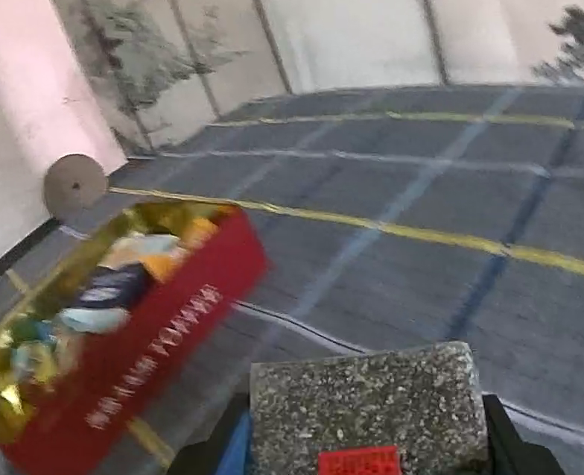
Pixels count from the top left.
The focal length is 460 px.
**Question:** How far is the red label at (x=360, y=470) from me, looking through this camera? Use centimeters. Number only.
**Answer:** 8.8

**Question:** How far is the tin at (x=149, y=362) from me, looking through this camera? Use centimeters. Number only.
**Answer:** 26.1

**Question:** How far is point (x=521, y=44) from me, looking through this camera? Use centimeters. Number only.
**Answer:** 87.6

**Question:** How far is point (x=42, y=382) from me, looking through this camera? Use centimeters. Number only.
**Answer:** 28.4

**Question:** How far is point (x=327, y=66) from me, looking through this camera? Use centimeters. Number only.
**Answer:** 126.7

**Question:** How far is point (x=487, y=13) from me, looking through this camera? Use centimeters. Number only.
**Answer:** 89.2

